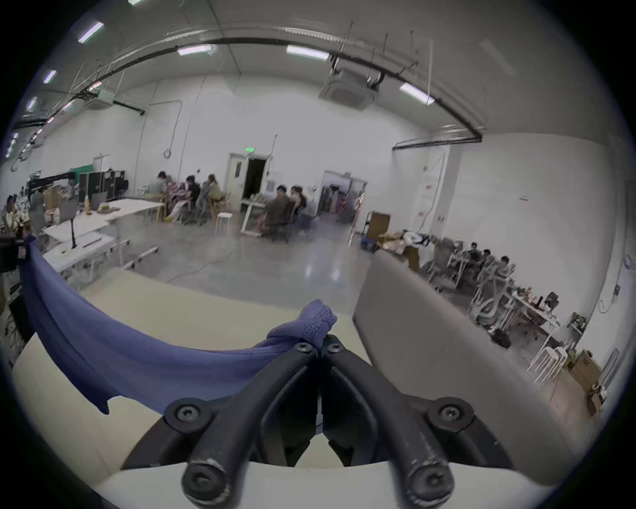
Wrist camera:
How far does the surface at (367, 221) sit from the surface at (342, 339) (m)?
5.29m
The surface at (370, 310) and the surface at (348, 240): distance (m)?
5.19m
Estimate the camera's range to the surface at (367, 221). [m]
5.87m
Please report the distance between the lens and the surface at (242, 131). [m]
5.33m
Estimate, in the real 3D scene, the distance from the surface at (242, 131) to the surface at (321, 203). [m]
3.97m
What's the camera depth reading for the surface at (321, 203) (m)?
6.92m
the surface at (342, 339) or the surface at (365, 183) nearer to camera
the surface at (342, 339)
Is it the case that the surface at (348, 240) is closer to the camera than the surface at (370, 310)?
no
